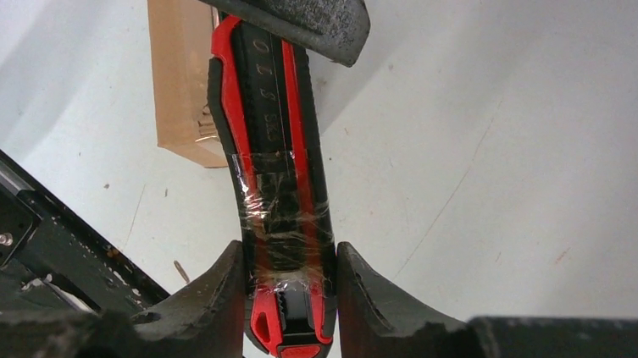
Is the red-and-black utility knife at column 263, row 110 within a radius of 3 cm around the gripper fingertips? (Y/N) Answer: N.
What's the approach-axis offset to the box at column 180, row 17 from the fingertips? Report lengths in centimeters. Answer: 19.2 cm.
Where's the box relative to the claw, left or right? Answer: Left.
